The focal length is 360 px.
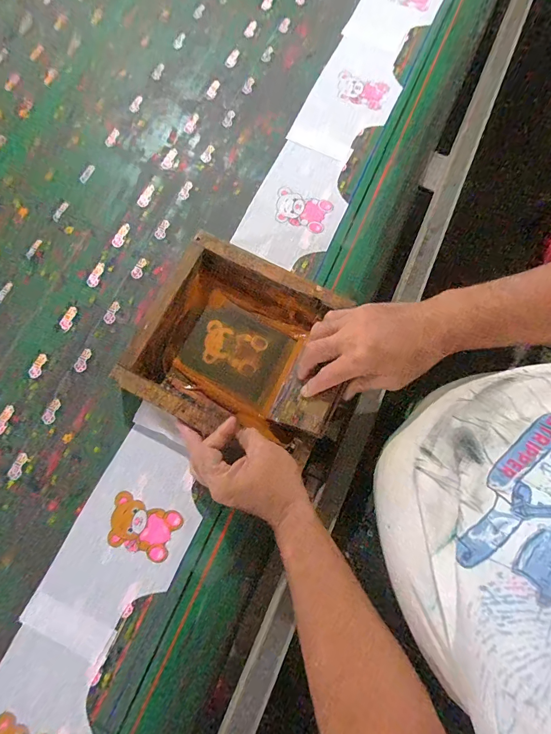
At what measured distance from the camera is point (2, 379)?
48.8 cm

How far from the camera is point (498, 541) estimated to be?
0.24 meters

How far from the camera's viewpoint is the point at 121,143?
59.1 cm

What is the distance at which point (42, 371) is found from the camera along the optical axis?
1.624ft

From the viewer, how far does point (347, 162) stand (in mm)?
584

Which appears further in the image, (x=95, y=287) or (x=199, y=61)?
(x=199, y=61)

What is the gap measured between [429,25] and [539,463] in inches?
32.05

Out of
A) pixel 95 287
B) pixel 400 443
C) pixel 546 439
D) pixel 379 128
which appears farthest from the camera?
pixel 379 128

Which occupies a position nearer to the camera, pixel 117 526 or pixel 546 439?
pixel 546 439

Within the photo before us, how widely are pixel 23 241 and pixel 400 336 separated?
554mm

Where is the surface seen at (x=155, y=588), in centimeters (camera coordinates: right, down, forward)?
(-14.4, 26.4, 43.2)

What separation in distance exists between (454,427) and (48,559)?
488 mm

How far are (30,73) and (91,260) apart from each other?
1.299 ft

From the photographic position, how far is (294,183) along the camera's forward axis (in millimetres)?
569

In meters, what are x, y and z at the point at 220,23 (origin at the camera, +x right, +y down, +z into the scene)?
(-0.100, -0.620, 0.652)

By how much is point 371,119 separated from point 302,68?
0.16 metres

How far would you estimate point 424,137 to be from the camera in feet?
1.98

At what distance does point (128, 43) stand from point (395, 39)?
47.9cm

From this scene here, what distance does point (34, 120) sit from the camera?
0.60 metres

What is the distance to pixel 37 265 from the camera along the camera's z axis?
0.53 metres

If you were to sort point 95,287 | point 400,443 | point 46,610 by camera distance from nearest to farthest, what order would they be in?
point 400,443 < point 46,610 < point 95,287

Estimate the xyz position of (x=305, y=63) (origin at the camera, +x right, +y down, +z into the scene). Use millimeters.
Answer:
(52, -530, 632)

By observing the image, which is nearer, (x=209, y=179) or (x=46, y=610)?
(x=46, y=610)
